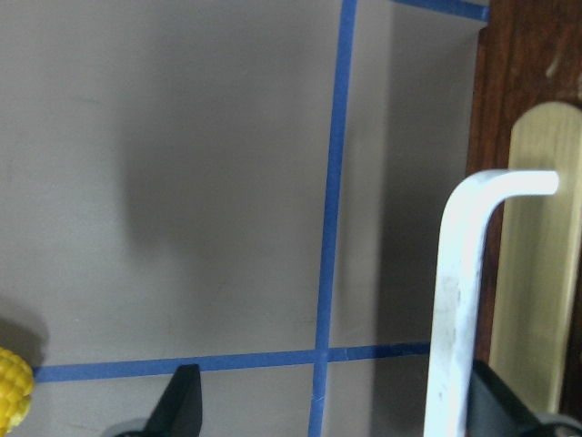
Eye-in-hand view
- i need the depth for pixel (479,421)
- 12.9 centimetres
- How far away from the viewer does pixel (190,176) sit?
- 25.0 centimetres
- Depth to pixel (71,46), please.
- 22.2 centimetres
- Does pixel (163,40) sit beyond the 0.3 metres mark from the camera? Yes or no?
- no
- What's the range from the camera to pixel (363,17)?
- 26.7 centimetres
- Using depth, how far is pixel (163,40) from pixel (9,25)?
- 7.5 centimetres
